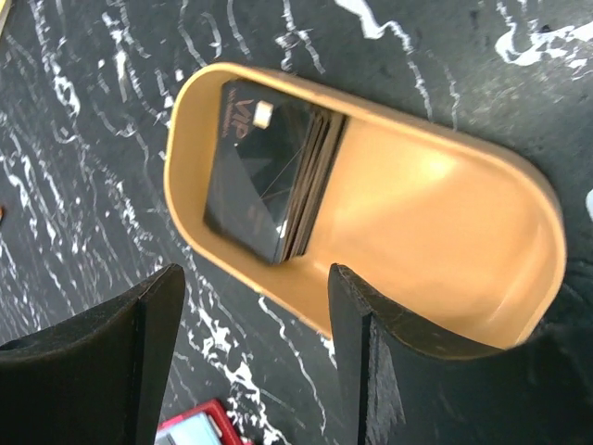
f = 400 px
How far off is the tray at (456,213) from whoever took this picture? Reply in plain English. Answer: Looking through the camera, the tray at (456,213) is about 18.3 cm away.
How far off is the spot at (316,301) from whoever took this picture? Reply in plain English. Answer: Looking through the camera, the spot at (316,301) is about 20.5 cm away.
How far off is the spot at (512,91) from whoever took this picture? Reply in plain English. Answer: Looking through the camera, the spot at (512,91) is about 16.4 cm away.
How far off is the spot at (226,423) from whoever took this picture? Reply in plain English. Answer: Looking through the camera, the spot at (226,423) is about 31.7 cm away.
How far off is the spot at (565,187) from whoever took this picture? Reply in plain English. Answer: Looking through the camera, the spot at (565,187) is about 16.2 cm away.
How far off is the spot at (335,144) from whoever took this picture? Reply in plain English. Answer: Looking through the camera, the spot at (335,144) is about 20.3 cm away.
